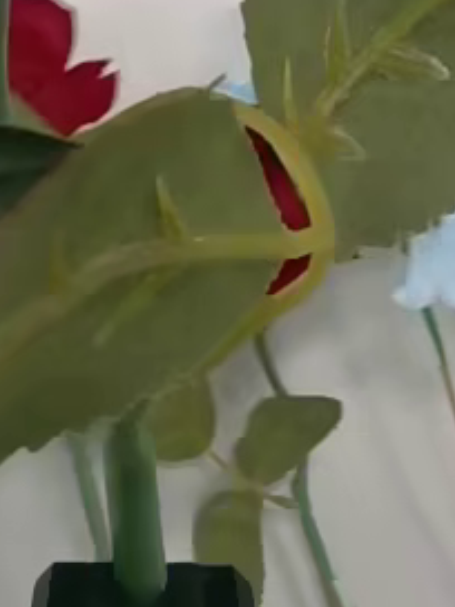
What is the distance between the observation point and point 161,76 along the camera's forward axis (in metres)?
0.377

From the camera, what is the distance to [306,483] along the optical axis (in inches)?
14.94

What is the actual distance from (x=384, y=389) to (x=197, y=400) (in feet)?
0.383

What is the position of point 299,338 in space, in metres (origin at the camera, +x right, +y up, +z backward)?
(0.031, -0.014, -0.396)

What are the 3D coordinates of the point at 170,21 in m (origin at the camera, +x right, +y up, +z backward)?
(-0.025, 0.129, -0.385)

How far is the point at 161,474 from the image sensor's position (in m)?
0.342

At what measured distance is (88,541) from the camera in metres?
0.320

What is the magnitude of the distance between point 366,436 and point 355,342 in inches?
1.62

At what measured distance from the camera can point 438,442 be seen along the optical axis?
433 mm

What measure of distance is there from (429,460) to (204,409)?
138 mm

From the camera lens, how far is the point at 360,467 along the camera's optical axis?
40.2cm

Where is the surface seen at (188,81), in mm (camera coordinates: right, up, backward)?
(-17, 100, -385)

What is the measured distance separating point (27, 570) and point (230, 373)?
0.111 meters

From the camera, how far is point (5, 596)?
0.984 feet

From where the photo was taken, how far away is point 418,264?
0.325 meters

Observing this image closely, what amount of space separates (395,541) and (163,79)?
0.224m

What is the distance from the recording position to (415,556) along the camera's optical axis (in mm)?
411
